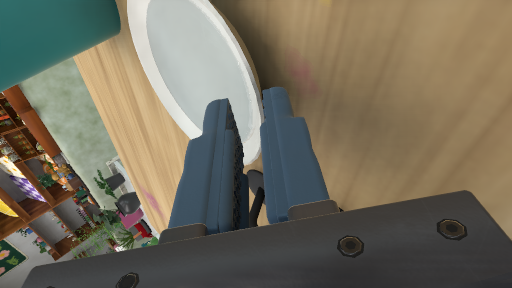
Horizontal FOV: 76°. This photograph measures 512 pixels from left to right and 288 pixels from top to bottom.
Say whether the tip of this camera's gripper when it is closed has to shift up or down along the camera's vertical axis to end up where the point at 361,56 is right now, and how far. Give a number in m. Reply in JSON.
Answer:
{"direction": "up", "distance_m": 0.023}

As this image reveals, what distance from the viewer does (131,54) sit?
0.303m

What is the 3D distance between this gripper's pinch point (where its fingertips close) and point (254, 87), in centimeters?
1.8

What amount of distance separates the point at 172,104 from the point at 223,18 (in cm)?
12.2

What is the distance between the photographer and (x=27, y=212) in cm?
477.8

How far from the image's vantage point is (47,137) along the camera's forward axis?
6.427 ft

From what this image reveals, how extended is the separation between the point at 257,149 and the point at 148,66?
11.8 centimetres

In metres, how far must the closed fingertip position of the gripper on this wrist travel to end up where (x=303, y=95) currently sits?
0.030

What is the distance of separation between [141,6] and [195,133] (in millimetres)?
96

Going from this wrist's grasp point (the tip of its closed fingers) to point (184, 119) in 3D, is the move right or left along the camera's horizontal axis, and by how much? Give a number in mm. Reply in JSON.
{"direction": "left", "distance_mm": 55}

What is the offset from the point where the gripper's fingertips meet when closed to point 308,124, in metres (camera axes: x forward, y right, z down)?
(0.020, 0.029, 0.001)

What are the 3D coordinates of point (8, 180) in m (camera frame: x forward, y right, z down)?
(4.572, -3.444, 0.508)

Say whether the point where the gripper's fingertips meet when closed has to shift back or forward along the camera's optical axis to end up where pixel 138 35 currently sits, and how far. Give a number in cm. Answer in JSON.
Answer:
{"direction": "forward", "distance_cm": 8.0}

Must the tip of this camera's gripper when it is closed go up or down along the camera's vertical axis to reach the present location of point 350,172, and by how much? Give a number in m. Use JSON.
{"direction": "down", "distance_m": 0.026}

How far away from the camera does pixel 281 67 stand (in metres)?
0.164

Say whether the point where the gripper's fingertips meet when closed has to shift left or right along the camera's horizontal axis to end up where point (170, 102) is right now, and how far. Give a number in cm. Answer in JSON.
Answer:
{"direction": "left", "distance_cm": 6.6}

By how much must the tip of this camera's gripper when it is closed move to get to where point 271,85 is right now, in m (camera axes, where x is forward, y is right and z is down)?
(0.025, 0.010, -0.020)

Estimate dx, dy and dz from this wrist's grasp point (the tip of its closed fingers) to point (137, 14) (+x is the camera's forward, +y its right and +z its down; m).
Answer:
(0.065, -0.077, -0.075)

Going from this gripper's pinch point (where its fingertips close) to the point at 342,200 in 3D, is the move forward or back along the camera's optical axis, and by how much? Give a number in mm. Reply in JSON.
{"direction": "forward", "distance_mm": 35}

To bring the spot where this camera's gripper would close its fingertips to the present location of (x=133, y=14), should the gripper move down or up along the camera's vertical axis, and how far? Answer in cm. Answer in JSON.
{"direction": "up", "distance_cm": 7.5}
